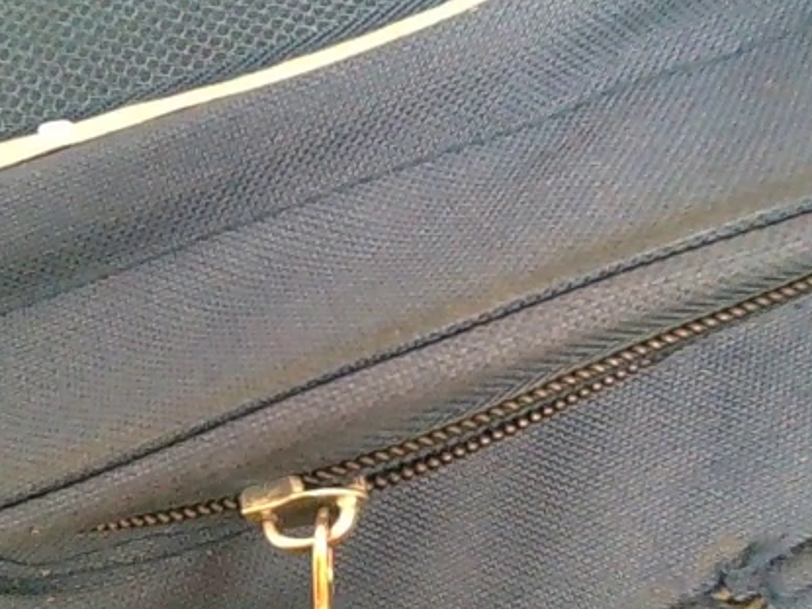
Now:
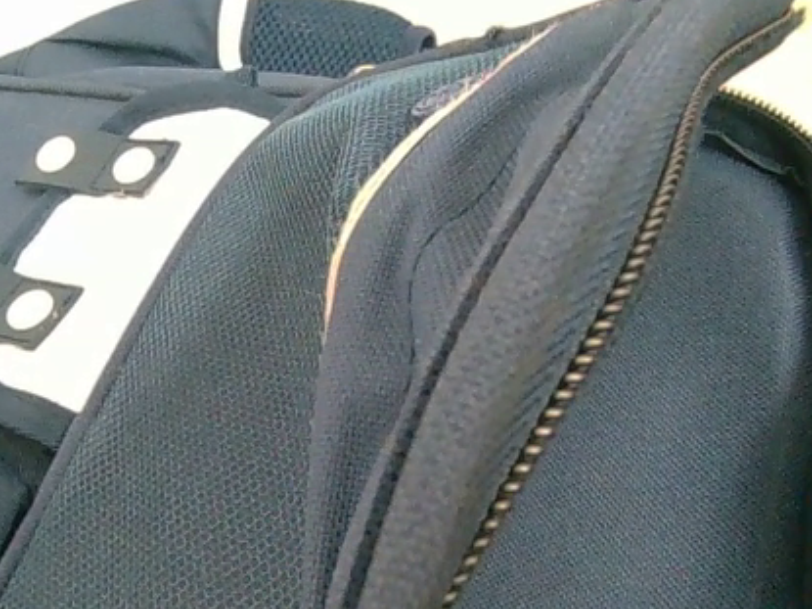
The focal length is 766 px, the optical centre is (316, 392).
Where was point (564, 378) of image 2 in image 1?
moved
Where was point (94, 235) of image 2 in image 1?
out of view
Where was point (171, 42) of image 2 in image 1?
out of view
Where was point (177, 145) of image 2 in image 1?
out of view
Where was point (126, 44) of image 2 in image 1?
out of view
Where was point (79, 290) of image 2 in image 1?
out of view
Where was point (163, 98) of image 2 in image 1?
out of view
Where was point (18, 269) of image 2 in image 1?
out of view
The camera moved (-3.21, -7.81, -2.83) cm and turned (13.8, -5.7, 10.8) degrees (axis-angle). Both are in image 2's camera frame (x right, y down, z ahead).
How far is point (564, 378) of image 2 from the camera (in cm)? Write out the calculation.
In image 1: it moved, so can't triangulate
Depth by eye ≈ 7.4 cm
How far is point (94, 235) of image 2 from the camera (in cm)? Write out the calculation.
In image 1: out of view, so can't triangulate
Depth by eye ≈ 23.7 cm
